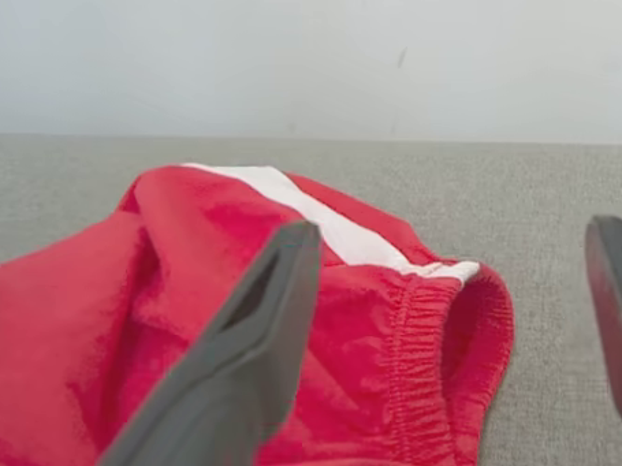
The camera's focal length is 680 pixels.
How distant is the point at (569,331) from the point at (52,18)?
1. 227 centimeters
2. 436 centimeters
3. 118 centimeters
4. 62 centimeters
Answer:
4
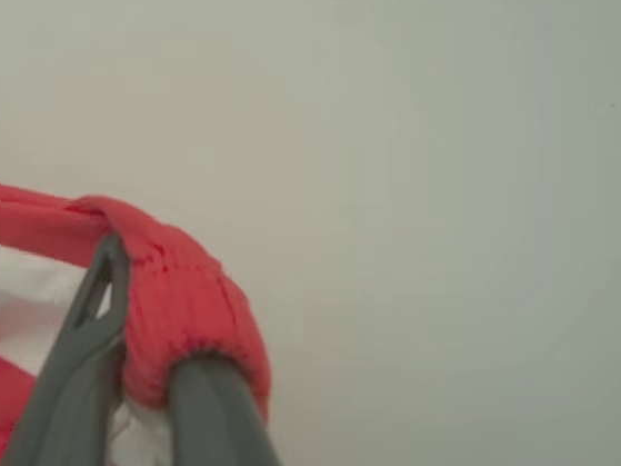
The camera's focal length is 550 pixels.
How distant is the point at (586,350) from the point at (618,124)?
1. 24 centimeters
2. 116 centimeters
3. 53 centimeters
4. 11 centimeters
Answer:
4
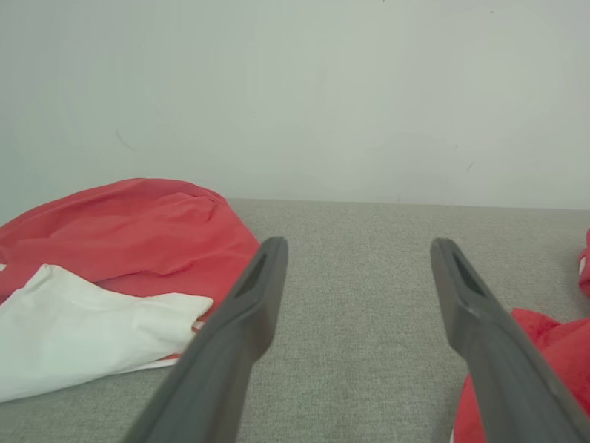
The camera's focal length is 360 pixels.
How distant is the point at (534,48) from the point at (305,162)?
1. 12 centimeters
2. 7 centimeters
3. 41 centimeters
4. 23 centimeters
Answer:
3
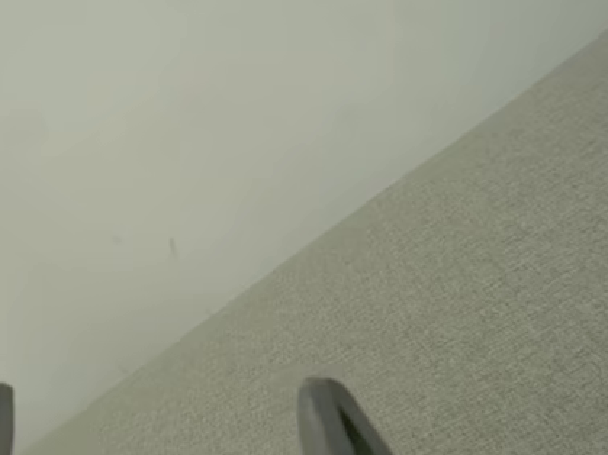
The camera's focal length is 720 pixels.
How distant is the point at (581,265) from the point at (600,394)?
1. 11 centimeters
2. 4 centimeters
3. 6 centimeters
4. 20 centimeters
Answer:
3
